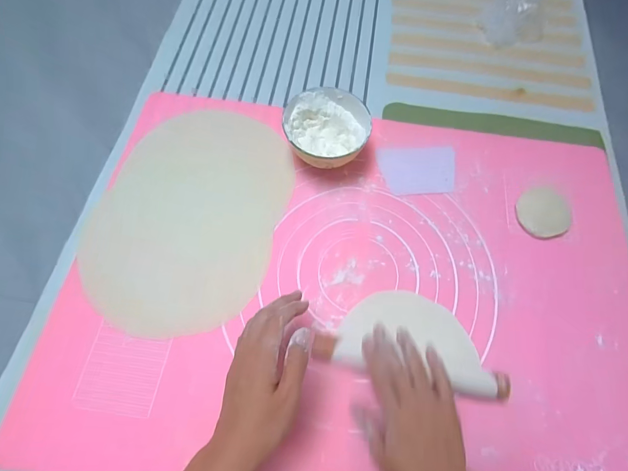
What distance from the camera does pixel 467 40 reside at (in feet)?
2.020

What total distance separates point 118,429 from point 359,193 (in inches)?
16.29

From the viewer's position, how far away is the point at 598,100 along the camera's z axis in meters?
0.547

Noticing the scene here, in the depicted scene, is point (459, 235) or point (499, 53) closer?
point (459, 235)

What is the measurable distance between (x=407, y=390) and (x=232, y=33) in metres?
0.625

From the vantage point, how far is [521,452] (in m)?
0.362

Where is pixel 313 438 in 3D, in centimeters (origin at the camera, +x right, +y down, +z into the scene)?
(0.0, 21.5, 37.5)

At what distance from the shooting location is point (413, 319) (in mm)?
416

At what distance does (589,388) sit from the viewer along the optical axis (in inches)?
15.19

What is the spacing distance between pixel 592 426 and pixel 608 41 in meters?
1.337

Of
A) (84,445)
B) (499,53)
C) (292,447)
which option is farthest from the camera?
(499,53)

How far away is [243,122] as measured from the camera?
0.538 meters

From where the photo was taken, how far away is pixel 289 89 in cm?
57.7

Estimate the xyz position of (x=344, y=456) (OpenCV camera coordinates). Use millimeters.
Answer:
(33, 230, 367)

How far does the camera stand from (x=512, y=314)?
420mm

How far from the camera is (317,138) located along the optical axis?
500 mm

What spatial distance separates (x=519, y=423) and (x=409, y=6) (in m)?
0.697

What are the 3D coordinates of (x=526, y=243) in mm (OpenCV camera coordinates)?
(283, 11, 456)

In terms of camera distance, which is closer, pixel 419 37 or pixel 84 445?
pixel 84 445

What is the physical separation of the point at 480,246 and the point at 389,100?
0.278m

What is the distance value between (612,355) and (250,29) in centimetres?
72.3

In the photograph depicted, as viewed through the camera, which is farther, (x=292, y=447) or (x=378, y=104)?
(x=378, y=104)

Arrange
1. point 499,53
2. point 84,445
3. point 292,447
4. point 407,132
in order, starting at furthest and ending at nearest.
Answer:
point 499,53
point 407,132
point 84,445
point 292,447
